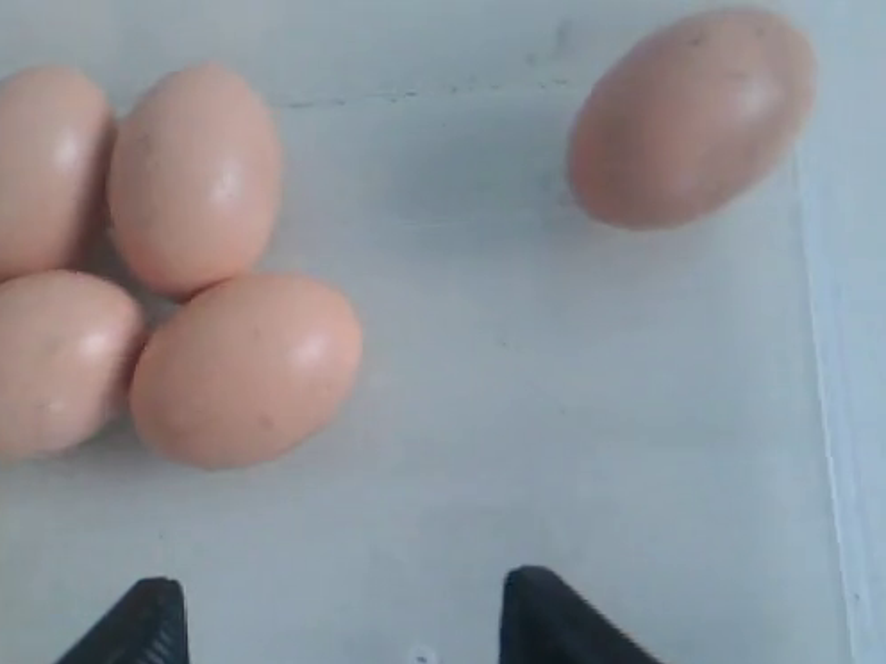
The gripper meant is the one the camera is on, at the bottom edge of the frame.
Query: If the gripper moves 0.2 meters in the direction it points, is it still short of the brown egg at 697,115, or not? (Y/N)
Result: N
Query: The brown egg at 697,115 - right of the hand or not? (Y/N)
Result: Y
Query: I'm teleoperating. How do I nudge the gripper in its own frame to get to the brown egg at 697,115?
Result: 0.077 meters to the right / 0.063 meters up / 0.095 meters forward
